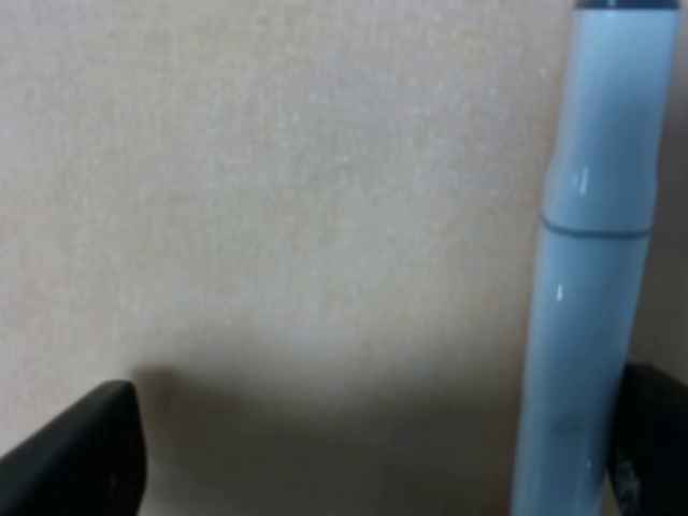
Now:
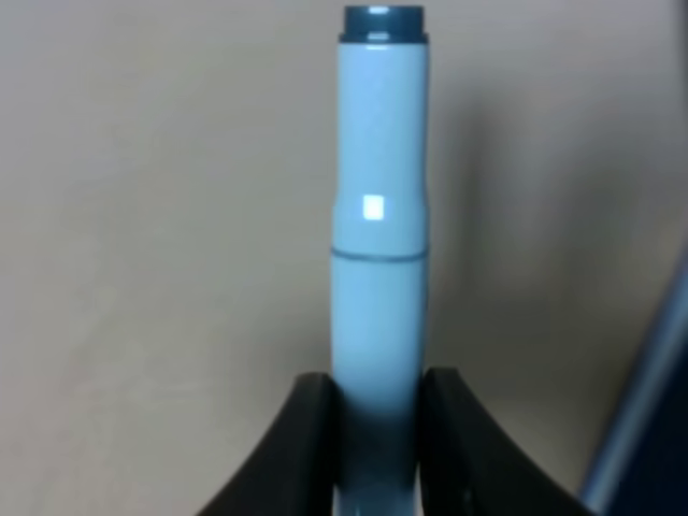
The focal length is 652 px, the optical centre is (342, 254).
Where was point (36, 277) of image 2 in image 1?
[113, 296]
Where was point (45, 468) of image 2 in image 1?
out of view
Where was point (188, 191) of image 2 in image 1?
[390, 205]
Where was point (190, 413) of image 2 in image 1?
out of view
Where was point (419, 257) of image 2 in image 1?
moved
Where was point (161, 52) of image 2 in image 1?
out of view
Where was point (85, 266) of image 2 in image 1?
[195, 292]
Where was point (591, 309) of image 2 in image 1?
out of view
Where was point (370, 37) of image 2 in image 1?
moved
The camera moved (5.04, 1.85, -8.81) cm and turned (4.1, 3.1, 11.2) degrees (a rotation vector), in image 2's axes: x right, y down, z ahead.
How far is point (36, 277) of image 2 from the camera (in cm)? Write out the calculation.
In image 1: (113, 296)
Lens distortion: small
With the camera's turn undone = (113, 296) rotated by (-4.1, -3.1, -11.2) degrees = (88, 393)
Shift in y = 393 - 277 = 116 px
Pixels from centre = 393 - 254 = 139 px
Depth = (focal length * move down - pixels from centre * move ahead) / shift = (652 * 1.85 - 139 * (-8.81)) / 116 = (1206.2 - (-1224.59)) / 116 = 2430.79 / 116 = 21.0 cm
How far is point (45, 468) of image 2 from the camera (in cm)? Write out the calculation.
In image 1: out of view, so can't triangulate
Estimated depth ~ 23.2 cm
